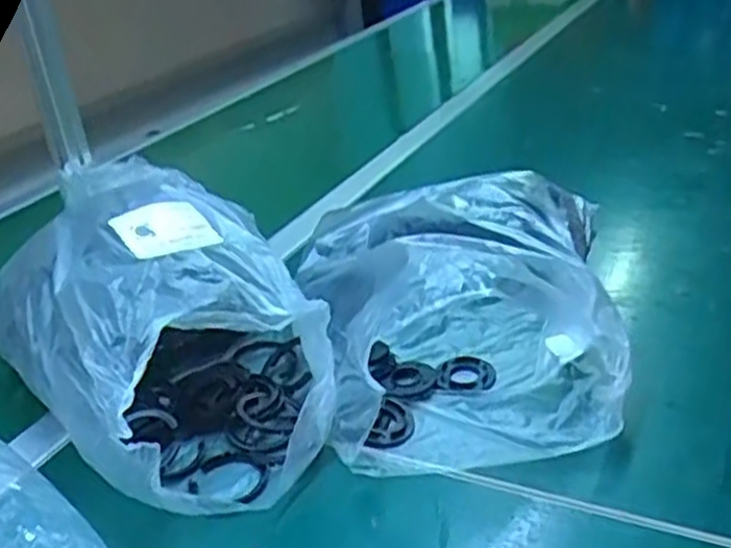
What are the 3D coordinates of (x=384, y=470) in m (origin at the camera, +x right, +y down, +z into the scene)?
(0.012, 0.124, 0.501)

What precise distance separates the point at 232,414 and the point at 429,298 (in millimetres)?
164

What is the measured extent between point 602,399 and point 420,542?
6.13 inches

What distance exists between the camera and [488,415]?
0.539 meters

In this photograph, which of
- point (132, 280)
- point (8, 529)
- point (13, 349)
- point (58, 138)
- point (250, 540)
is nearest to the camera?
point (8, 529)

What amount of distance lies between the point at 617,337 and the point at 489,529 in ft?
0.525

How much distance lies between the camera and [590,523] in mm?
453

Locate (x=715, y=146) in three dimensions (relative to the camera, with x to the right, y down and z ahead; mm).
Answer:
(417, -152, 950)

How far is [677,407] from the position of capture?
1.773ft

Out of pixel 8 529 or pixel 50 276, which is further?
pixel 50 276

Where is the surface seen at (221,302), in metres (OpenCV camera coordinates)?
(-0.093, 0.019, 0.513)

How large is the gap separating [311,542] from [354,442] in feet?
0.272

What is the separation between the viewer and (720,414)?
548 mm

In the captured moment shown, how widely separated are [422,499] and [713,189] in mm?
527

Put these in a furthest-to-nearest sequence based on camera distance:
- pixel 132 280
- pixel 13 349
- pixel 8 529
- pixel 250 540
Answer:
1. pixel 13 349
2. pixel 132 280
3. pixel 250 540
4. pixel 8 529

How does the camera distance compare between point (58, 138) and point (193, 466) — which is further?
point (58, 138)

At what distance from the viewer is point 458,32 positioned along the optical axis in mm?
2553

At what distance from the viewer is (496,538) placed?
0.447 metres

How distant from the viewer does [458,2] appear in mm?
2344

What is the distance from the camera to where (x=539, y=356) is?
23.21 inches

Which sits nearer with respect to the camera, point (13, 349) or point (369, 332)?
point (369, 332)

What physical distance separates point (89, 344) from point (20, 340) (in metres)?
0.115

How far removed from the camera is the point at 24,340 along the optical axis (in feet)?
1.815
